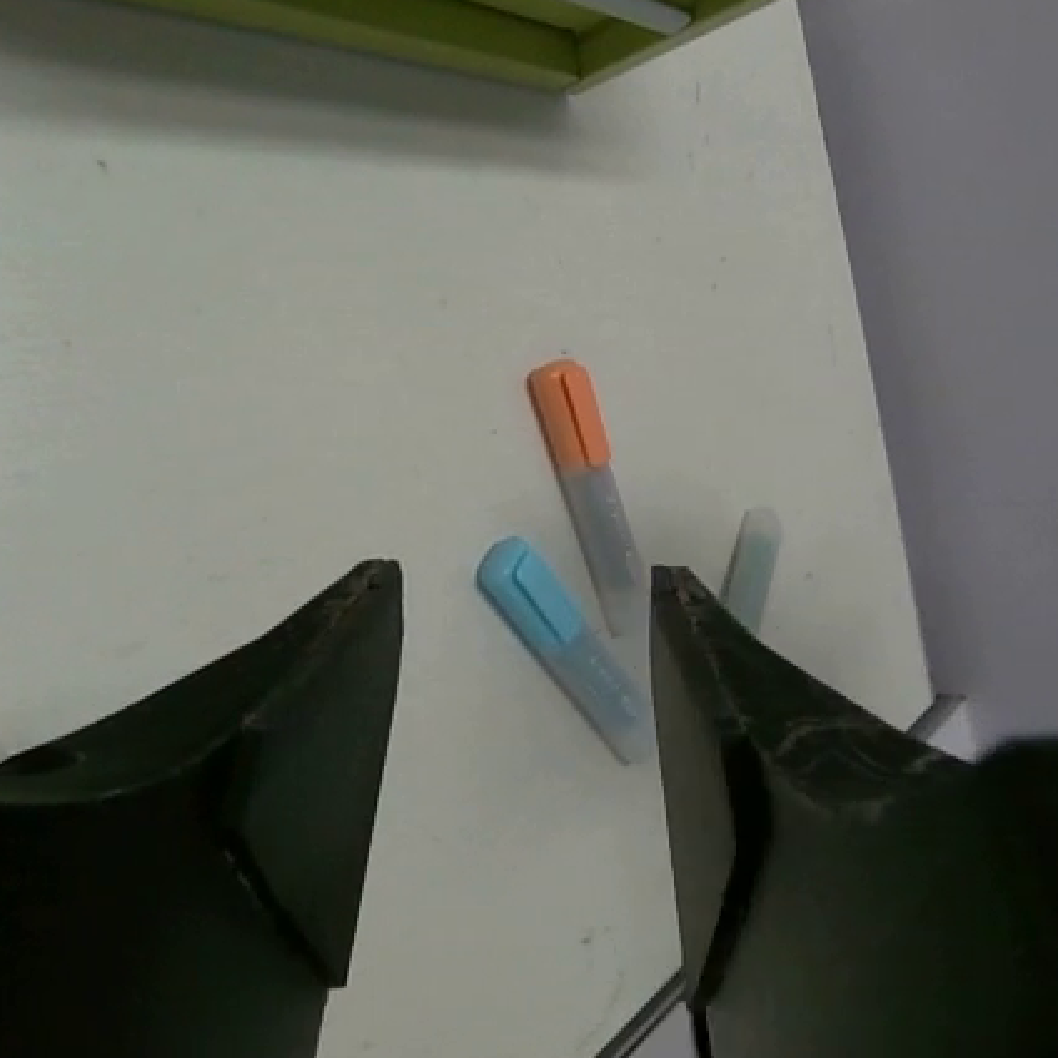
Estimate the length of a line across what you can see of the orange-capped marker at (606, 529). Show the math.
Physical size ~ 12.4 cm
Opposite edges: (552, 362), (640, 630)
Size in pixels = sqrt((640 - 552)**2 + (630 - 362)**2) = 282 px
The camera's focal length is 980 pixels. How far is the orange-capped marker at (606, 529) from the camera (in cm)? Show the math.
Depth = focal length * physical size / size in pixels = 980 * 12.4 / 282 = 43.1 cm
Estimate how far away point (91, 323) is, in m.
0.265
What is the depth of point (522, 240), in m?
0.408
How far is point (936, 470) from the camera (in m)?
0.702
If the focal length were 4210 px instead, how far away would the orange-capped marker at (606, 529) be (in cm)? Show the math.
Depth = focal length * physical size / size in pixels = 4210 * 12.4 / 282 = 185.1 cm
